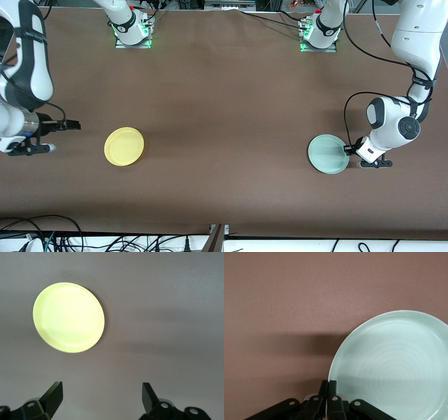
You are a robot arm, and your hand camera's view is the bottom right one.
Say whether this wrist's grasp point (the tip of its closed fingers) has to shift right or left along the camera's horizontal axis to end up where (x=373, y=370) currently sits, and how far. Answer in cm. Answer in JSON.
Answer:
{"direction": "right", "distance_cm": 5.8}

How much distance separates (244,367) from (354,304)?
169 mm

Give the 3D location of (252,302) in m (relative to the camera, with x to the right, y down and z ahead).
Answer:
(-0.110, -0.045, 0.174)

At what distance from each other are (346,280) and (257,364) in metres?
0.16

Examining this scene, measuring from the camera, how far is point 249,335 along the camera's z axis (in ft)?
0.58

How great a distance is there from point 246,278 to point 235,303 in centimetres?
3.5

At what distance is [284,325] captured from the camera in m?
0.18

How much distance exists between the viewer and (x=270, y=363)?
0.18 metres

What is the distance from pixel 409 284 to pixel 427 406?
0.17 metres

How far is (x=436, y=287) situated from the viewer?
0.583 feet

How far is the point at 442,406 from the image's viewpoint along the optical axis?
0.18m

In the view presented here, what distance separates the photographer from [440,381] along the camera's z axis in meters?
0.18

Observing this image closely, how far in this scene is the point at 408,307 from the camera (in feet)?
0.59

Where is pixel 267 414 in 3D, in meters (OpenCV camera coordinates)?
(-0.050, 0.055, 0.095)

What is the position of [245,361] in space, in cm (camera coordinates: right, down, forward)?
(-12.2, 3.2, 17.9)

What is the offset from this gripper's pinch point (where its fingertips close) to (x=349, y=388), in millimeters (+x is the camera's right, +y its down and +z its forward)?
(26, 3, 10)

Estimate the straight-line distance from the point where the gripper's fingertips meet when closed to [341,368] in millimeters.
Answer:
29

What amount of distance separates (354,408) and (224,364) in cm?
18.0

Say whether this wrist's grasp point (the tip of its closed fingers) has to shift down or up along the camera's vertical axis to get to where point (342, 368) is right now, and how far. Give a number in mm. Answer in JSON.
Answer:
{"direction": "up", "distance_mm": 24}

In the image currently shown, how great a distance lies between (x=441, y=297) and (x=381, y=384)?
140 mm

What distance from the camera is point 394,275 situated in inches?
6.90

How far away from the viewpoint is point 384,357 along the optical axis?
17.6 centimetres
